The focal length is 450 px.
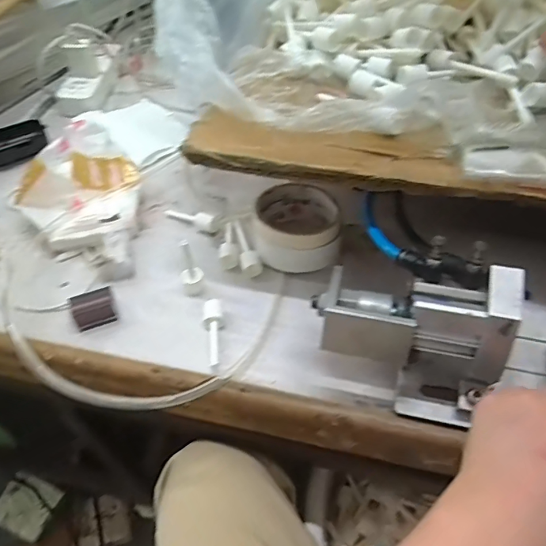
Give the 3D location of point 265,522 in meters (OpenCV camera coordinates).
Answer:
(-0.006, 0.197, 0.358)

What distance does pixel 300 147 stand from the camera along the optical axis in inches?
13.95

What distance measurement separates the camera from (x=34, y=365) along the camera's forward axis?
34.0 centimetres

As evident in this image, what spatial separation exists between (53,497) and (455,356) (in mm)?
924

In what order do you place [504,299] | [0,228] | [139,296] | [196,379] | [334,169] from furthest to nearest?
[0,228], [139,296], [196,379], [334,169], [504,299]

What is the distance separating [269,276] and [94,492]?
0.69m

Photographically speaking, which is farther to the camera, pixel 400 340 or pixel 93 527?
pixel 93 527

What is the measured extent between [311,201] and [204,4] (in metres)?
0.21

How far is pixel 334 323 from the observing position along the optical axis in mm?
318

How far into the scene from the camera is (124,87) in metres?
0.69

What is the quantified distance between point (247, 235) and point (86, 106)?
33.9cm

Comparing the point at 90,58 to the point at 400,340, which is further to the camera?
the point at 90,58

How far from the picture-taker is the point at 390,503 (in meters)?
0.49

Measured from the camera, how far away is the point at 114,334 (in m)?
0.41

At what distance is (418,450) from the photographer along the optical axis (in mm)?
356

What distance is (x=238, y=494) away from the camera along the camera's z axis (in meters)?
0.36

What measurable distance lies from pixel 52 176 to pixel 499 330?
1.432 ft

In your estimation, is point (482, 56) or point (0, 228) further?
point (0, 228)

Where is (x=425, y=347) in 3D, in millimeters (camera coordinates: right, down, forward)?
(106, 51, 315)

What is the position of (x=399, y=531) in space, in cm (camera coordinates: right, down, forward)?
(13.4, 27.3, 48.0)

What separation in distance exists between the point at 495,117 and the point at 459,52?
0.328ft

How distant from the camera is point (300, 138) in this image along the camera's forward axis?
36.0 centimetres

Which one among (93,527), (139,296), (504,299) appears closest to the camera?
(504,299)
